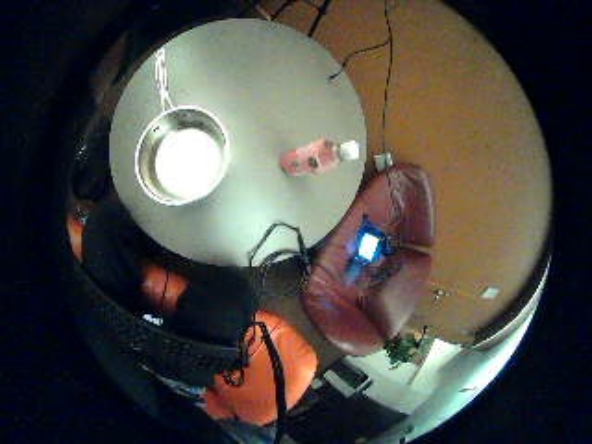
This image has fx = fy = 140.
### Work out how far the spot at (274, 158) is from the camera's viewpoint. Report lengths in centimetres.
35.6 cm

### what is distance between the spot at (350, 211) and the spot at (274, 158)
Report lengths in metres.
0.344 m

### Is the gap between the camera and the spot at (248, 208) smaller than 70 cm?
yes

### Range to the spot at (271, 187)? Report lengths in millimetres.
362 mm

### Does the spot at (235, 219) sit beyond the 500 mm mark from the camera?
no

